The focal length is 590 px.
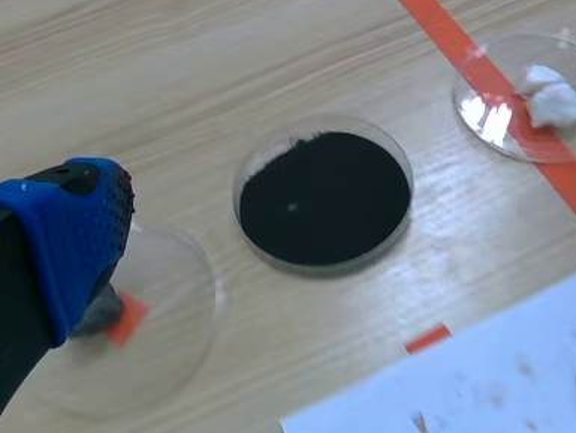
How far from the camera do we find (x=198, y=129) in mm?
338

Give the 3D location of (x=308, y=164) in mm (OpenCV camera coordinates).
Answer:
(11, -28, 309)

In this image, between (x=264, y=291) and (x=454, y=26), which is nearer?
(x=264, y=291)

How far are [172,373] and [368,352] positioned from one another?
0.284 feet

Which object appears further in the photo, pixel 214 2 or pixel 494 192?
pixel 214 2

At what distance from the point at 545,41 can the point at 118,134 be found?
0.838 ft

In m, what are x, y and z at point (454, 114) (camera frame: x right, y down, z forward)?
(0.091, -0.056, 0.316)

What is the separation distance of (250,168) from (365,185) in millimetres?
63

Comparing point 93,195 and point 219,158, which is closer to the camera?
point 93,195

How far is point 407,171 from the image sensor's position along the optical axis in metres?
0.301

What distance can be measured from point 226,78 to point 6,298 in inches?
11.27

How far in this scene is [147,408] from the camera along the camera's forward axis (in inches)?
10.20

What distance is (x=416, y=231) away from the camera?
0.283m

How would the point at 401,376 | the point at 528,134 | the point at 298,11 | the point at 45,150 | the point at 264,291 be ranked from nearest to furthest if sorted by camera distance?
the point at 401,376
the point at 264,291
the point at 528,134
the point at 45,150
the point at 298,11

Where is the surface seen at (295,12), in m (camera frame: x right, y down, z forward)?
(0.005, -0.133, 0.377)

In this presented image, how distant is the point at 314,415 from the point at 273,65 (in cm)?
20.7

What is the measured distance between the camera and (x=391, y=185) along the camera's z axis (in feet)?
0.965

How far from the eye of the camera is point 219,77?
357mm

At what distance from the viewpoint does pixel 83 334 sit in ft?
0.911

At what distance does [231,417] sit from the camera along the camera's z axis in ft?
0.826

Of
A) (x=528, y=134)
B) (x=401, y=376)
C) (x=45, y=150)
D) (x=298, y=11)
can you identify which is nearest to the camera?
(x=401, y=376)

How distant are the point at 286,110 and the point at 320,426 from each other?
173 millimetres

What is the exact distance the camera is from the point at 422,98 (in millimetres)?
325
